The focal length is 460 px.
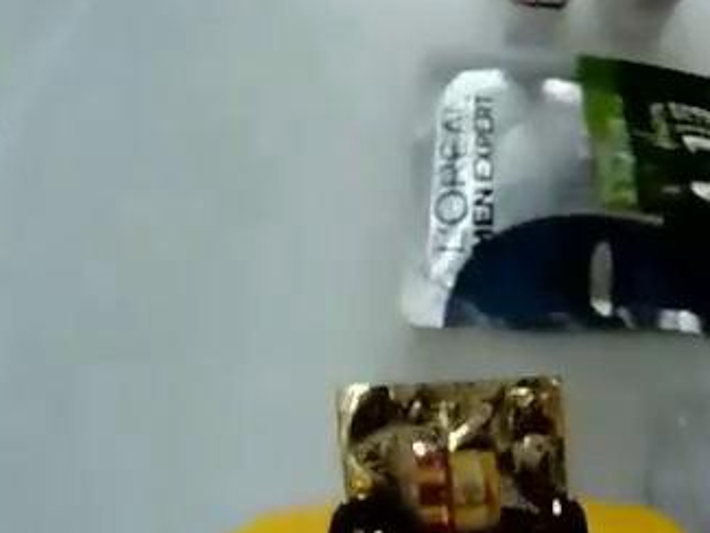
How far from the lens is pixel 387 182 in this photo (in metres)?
0.16

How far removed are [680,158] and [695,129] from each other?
0.02m

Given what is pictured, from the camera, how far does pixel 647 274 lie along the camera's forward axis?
13.2cm

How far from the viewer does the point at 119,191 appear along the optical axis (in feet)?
0.63

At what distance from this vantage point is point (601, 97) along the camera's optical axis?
0.503 ft

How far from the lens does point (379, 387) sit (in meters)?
0.12

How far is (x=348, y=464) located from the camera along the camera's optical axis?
0.12m

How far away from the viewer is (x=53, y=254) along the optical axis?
191 mm

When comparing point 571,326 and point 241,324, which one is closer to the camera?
point 571,326

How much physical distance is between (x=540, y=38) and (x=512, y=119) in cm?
4.0

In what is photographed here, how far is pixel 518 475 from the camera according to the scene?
10.7cm

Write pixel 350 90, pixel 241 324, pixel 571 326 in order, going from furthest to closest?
pixel 350 90 > pixel 241 324 > pixel 571 326

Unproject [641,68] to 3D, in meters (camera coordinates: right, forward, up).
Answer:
(0.115, 0.155, 0.087)

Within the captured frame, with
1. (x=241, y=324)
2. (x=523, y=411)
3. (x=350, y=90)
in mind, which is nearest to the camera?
(x=523, y=411)

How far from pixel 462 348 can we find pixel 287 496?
7.6cm

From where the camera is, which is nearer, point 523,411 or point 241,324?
point 523,411

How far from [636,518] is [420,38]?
19.0cm

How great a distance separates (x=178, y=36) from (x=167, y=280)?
0.14 meters

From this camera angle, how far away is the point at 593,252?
0.14 metres

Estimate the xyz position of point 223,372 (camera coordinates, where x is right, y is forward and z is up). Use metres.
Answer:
(-0.047, 0.155, -0.036)

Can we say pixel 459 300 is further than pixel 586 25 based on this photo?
No

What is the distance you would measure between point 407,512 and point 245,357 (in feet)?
0.25

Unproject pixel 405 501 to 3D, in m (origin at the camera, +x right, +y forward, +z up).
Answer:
(0.012, 0.111, -0.062)
